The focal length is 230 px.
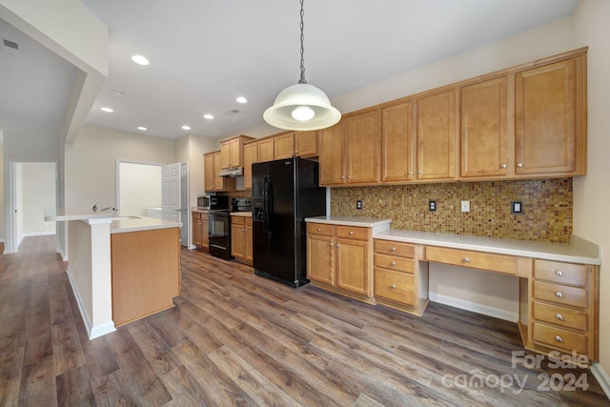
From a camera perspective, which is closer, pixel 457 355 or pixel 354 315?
pixel 457 355

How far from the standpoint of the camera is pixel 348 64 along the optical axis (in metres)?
2.69

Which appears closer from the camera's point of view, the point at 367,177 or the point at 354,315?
the point at 354,315

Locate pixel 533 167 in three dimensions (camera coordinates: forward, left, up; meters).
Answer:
(1.89, -1.90, 0.30)

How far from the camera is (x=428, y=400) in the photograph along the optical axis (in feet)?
4.52

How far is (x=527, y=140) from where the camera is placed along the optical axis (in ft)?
6.27

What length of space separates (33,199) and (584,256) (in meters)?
11.9

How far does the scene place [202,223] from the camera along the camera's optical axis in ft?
17.0

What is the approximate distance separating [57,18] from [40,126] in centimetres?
472

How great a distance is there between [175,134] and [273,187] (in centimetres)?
392

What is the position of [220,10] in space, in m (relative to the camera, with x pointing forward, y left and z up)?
(1.91, 0.71, 1.62)

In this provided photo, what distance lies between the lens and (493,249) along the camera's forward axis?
1.87m

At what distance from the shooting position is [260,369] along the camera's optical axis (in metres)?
1.63

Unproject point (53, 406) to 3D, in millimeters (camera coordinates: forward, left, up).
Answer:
(1337, 1482, -1198)

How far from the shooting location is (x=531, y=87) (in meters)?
1.89

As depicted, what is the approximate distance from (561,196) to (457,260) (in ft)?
3.49

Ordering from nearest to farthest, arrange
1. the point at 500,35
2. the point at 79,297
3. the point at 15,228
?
the point at 500,35, the point at 79,297, the point at 15,228

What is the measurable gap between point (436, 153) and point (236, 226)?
3.45 meters

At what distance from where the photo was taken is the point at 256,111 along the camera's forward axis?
415cm

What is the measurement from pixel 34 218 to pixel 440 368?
1093cm

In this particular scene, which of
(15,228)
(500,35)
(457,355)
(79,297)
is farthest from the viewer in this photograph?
(15,228)

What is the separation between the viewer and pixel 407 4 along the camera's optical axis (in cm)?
185

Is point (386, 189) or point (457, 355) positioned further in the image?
point (386, 189)
